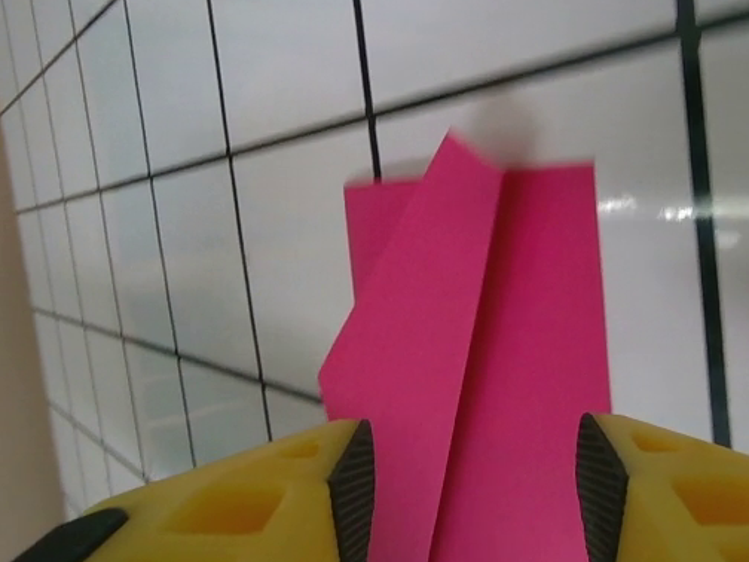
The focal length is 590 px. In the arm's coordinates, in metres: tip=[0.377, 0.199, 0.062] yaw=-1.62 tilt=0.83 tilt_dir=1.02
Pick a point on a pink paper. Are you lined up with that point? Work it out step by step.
Pink paper: pixel (393, 372)
Where the gripper would land if it went straight down: (634, 367)
Offset right in the image: about -0.068 m
Offset up in the image: about -0.013 m
Image right, in the arm's axes = (cos(yaw), sin(yaw)) = (cos(-1.62), sin(-1.62)) = (-0.049, -0.999)
Image up, in the arm's axes = (-sin(yaw), cos(yaw)) = (0.999, -0.049)
Move = offset right * image right + offset up * image up = -0.068 * (-0.049, -0.999) + (-0.013) * (0.999, -0.049) = (-0.010, 0.069) m
New position = tip + move = (0.377, 0.199) + (-0.010, 0.069) = (0.367, 0.268) m
Length of the move = sqrt((-0.010)^2 + 0.069^2) = 0.070 m
Lined up (within 0.02 m)? 0.070 >= 0.02, so no
